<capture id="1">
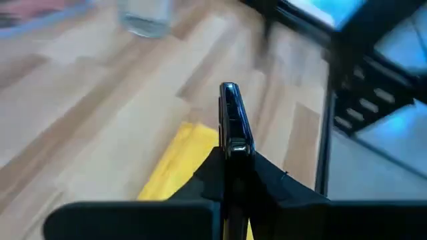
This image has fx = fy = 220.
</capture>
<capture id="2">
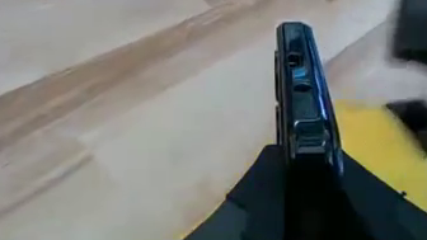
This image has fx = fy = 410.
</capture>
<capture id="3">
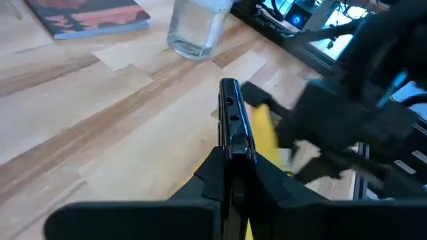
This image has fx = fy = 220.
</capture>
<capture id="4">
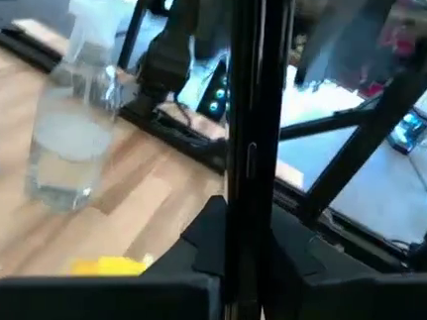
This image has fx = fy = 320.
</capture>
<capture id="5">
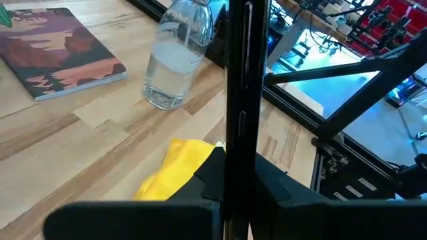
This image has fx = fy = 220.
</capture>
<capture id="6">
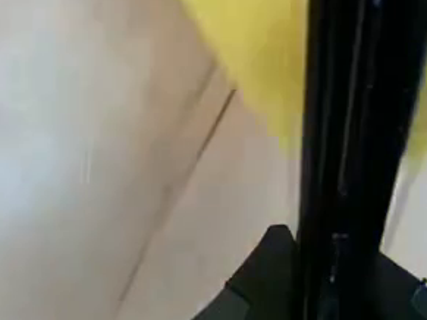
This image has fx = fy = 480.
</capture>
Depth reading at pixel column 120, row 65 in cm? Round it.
18cm
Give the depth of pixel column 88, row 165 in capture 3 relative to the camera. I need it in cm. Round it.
21cm
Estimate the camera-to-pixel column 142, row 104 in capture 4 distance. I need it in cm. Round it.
60cm
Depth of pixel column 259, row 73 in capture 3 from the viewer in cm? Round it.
43cm
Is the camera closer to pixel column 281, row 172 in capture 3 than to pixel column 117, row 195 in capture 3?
Yes
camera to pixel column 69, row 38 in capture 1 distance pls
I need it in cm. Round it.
30cm
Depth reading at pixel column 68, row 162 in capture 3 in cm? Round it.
20cm
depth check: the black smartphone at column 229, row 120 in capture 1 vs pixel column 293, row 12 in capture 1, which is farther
Pixel column 293, row 12 in capture 1
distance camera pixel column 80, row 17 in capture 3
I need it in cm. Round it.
33cm
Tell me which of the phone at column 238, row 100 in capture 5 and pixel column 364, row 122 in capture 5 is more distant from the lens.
Pixel column 364, row 122 in capture 5
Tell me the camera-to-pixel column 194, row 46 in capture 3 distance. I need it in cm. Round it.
36cm
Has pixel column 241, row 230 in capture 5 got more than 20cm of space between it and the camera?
No
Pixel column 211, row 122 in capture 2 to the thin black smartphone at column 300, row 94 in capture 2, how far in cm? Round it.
17cm
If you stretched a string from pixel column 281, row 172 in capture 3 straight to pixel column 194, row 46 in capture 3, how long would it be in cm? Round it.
33cm
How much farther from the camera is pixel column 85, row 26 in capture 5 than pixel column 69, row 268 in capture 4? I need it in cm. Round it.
13cm
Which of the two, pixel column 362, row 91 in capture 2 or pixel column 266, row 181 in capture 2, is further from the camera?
Pixel column 362, row 91 in capture 2
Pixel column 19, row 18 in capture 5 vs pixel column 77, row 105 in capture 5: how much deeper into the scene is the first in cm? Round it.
6cm
